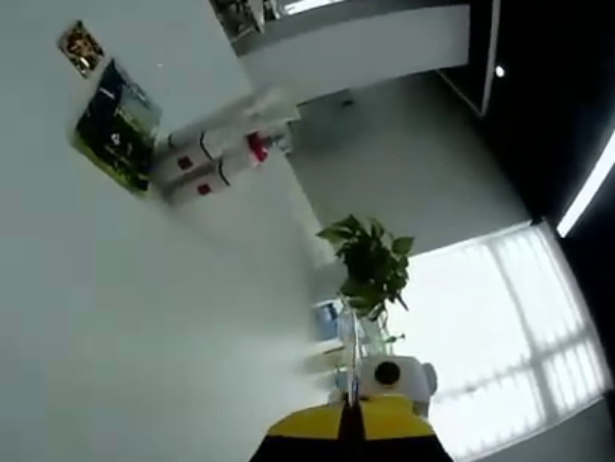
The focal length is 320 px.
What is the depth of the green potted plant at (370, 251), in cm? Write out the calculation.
Actual span ≈ 31.8 cm
Edge pixels: (359, 220), (389, 302)
Apparent span = √((389 − 359)² + (302 − 220)²) = 87 px
Distance from the camera = focal length × actual span ÷ apparent span = 320 × 31.8 ÷ 87 = 117.0 cm
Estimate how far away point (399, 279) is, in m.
1.113
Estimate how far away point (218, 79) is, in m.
0.634
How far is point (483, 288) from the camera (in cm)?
246.3
